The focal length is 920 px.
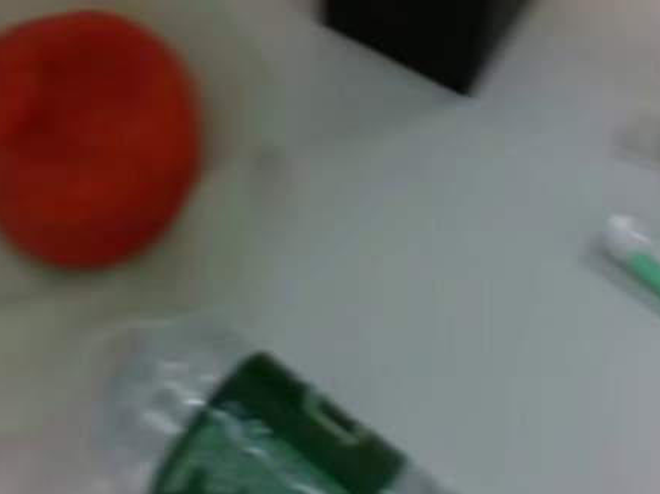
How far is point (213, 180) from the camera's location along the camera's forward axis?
12.70 inches

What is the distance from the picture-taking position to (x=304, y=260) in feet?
1.124

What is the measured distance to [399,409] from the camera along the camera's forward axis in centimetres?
31.9

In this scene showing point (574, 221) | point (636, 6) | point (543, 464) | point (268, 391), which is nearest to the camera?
point (268, 391)

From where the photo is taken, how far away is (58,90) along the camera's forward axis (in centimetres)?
30.2

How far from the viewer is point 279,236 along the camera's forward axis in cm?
34.7

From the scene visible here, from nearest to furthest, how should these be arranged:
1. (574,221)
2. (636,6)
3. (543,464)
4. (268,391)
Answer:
1. (268,391)
2. (543,464)
3. (574,221)
4. (636,6)

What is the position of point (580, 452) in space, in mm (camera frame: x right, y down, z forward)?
(84, 69, 315)

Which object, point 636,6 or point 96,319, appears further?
point 636,6

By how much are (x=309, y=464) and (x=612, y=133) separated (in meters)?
0.195

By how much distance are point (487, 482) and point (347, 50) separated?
182mm

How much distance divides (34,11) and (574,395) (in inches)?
9.97

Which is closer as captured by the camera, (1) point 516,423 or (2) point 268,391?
(2) point 268,391

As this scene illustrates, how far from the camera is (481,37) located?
1.129ft

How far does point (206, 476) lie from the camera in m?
0.258

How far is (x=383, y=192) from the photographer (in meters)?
0.356

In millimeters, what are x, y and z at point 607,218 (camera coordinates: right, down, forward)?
(104, -11, 355)

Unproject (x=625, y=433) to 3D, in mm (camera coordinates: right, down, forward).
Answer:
(100, 63, 319)

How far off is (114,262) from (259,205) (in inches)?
2.29

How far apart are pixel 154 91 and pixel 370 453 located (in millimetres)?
141

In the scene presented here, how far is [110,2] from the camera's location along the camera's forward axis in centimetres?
35.1

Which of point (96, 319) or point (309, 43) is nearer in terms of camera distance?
point (96, 319)

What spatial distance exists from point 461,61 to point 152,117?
12.3 cm
